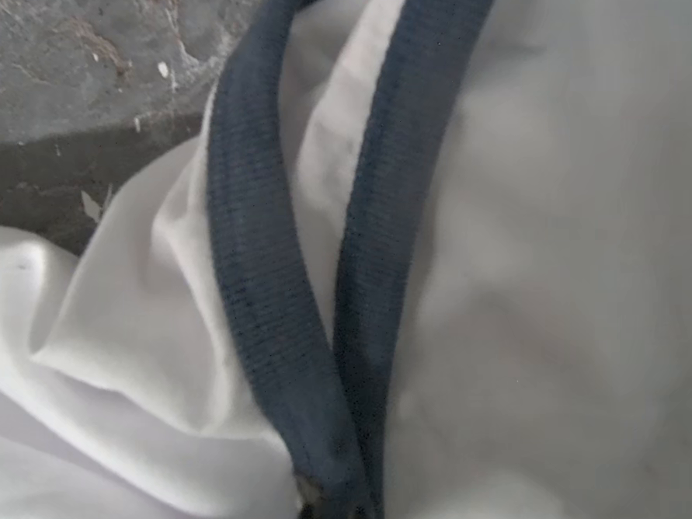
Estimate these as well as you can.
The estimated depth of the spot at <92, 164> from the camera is fifteen centimetres.
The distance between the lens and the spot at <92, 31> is fourteen centimetres.
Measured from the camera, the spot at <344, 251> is eleven centimetres away.
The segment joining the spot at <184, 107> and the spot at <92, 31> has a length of four centimetres.
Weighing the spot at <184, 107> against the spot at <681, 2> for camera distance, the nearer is the spot at <681, 2>.
